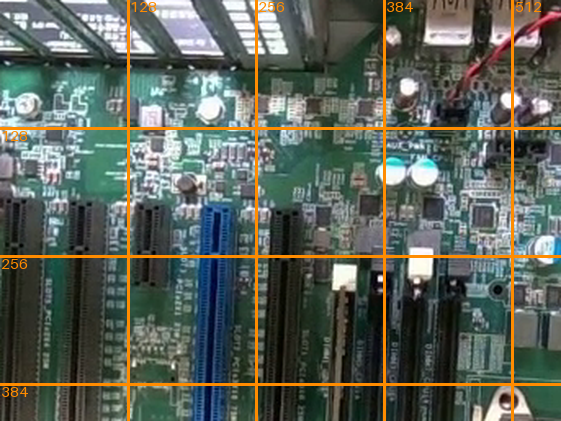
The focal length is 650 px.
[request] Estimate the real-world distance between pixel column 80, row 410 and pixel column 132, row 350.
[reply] 0.023 m
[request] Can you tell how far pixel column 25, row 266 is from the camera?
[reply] 0.195 m
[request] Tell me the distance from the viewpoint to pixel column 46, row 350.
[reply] 0.199 m
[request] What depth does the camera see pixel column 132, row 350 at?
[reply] 0.197 m
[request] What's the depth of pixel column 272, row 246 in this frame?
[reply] 0.186 m
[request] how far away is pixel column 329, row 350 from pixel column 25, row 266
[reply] 0.095 m
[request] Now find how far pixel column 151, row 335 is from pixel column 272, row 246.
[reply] 0.048 m
